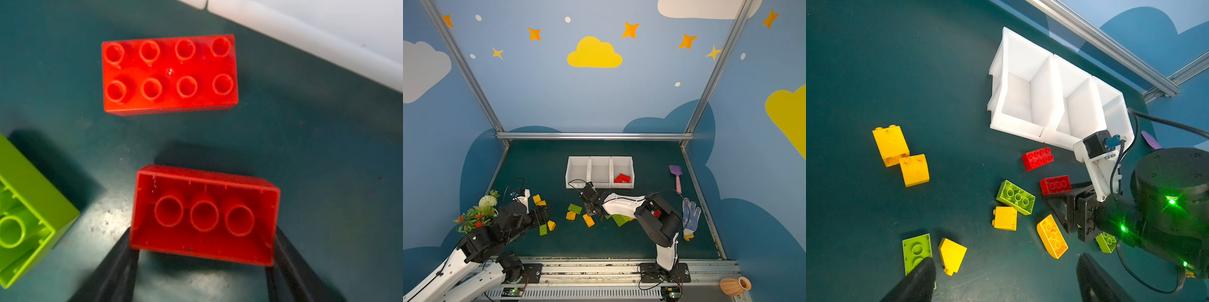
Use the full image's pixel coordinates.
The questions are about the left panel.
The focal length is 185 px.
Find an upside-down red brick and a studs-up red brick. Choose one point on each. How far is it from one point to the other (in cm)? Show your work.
Upside-down red brick: at (205, 214), depth: about 8.5 cm
Studs-up red brick: at (169, 73), depth: about 8.8 cm
Offset in the image plane: about 6.4 cm
Depth offset = 8.8 - 8.5 = 0.3 cm
Straight-line distance = sqrt(offset in the image plane^2 + depth offset^2) = sqrt(6.4^2 + 0.3^2) = 6.4 cm
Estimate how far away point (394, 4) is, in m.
0.074
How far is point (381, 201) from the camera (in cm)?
10.7
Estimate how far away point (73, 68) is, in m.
0.109
